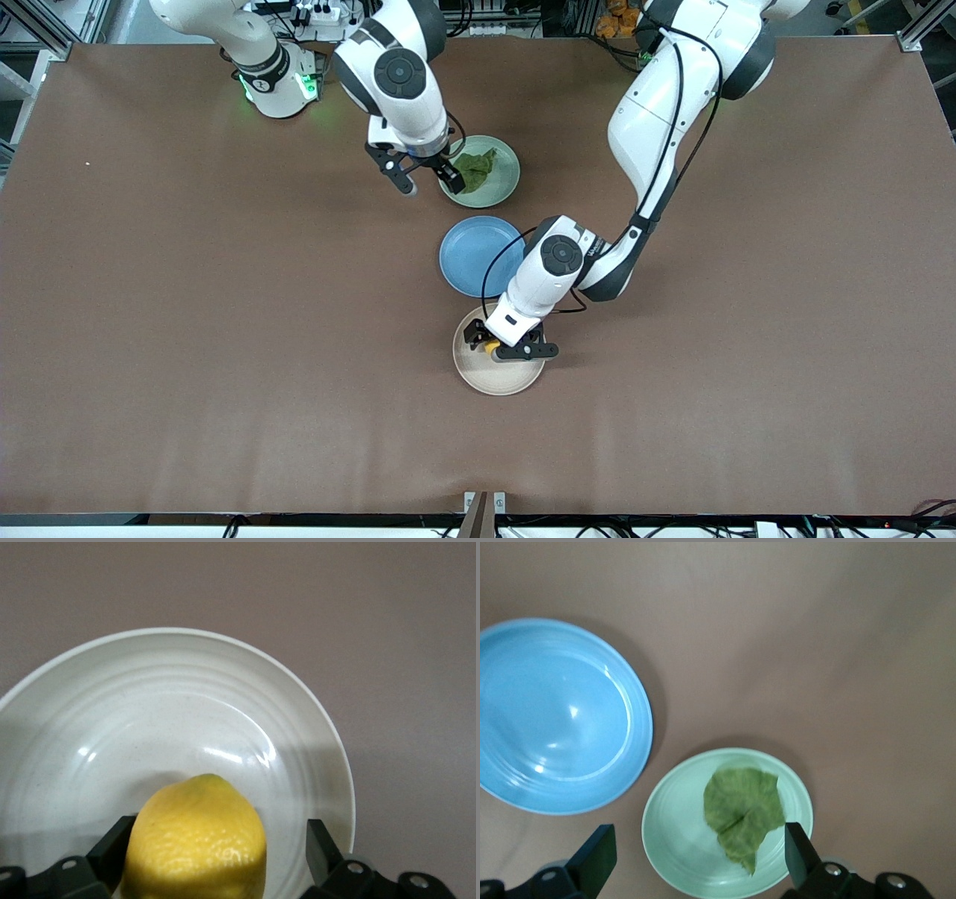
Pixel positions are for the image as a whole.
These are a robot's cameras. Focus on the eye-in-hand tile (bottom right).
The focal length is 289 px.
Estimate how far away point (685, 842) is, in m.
0.352
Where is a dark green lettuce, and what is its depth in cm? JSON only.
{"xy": [741, 814], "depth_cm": 33.6}
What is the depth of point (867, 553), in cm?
29.1
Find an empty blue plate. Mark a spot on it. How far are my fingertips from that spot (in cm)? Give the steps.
Where the fingertips would meet: at (700, 826), depth ~ 16.4 cm
Empty blue plate: at (555, 720), depth ~ 29.7 cm
Ahead = object depth - fingertip depth = 29.7 - 16.4 = 13.3 cm
Right of the fingertips ~ -16.0 cm
Down from the fingertips ~ -6.1 cm
Straight-line distance = sqrt(ahead**2 + right**2 + down**2) = sqrt(13.3**2 + (-16.0)**2 + (-6.1)**2) = 21.7 cm
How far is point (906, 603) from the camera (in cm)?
30.8
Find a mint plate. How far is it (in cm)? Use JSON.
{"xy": [673, 847], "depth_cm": 35.0}
